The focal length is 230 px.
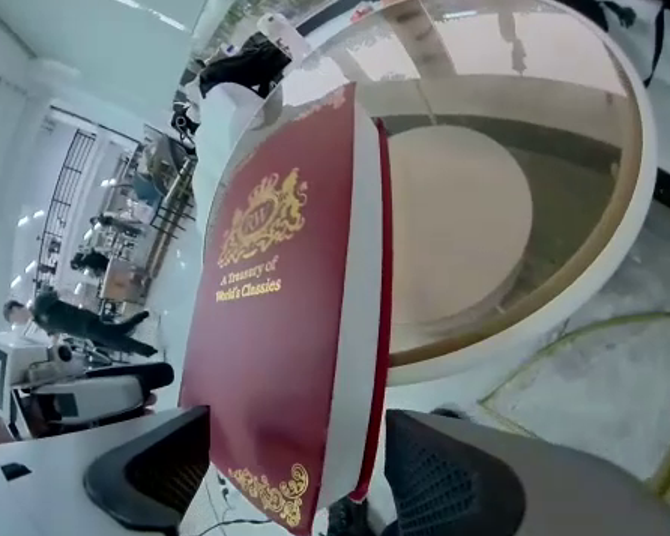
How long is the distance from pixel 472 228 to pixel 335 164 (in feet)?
1.042

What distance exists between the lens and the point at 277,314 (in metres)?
0.110

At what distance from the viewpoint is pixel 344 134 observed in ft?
0.425

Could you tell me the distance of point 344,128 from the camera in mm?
131

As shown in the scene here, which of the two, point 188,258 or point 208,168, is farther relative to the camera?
point 188,258

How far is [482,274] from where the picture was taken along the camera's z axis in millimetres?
320

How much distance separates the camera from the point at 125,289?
2.720 metres

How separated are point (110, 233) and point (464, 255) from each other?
463.7 centimetres

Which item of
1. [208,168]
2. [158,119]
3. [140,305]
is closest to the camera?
[208,168]

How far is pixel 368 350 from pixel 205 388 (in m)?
0.124

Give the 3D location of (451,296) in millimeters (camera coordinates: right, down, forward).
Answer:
(176, 39, 334)

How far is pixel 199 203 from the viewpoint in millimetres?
1094

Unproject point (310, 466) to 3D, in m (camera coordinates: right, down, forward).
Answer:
(-0.007, 0.077, 0.069)

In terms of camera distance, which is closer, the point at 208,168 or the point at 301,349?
the point at 301,349

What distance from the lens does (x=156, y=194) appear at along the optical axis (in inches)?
83.14

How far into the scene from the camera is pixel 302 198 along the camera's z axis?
0.131 m

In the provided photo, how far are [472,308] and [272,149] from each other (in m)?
0.322

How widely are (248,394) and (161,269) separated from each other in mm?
3485

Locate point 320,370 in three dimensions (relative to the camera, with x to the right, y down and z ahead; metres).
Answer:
(-0.004, 0.035, 0.074)

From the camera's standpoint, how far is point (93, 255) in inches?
102.79

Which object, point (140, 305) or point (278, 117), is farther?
point (140, 305)

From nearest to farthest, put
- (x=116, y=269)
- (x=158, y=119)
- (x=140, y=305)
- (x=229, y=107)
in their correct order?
(x=229, y=107)
(x=158, y=119)
(x=116, y=269)
(x=140, y=305)

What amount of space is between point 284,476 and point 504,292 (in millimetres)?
352
